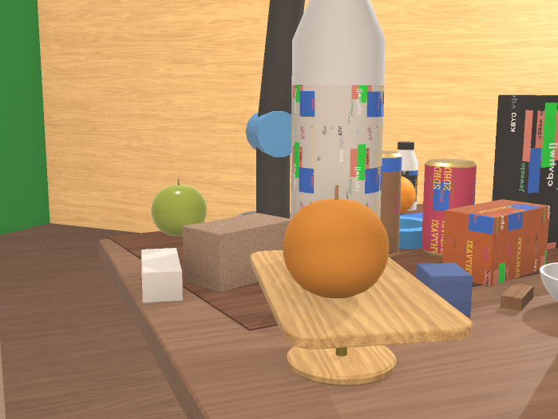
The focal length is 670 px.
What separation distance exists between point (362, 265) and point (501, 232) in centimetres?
34.4

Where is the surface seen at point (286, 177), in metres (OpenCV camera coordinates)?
(0.010, -0.041, 0.875)

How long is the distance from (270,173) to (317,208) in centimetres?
40.8

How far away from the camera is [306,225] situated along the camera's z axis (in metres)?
0.46

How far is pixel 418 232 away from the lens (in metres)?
0.91

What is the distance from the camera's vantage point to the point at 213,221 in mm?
764

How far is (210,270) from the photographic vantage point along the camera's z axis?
71.6 cm

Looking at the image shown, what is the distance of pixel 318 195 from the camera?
1.756ft

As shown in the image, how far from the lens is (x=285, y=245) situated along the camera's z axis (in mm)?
470

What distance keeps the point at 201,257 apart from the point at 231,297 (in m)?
0.06

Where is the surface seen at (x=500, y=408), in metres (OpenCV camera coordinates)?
(0.151, 0.135, 0.455)

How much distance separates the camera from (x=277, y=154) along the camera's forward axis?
85.2cm

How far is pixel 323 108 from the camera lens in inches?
20.55

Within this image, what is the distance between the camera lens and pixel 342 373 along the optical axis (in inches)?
19.37

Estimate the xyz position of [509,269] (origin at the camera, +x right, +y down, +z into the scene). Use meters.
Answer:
(0.262, 0.067, 0.756)
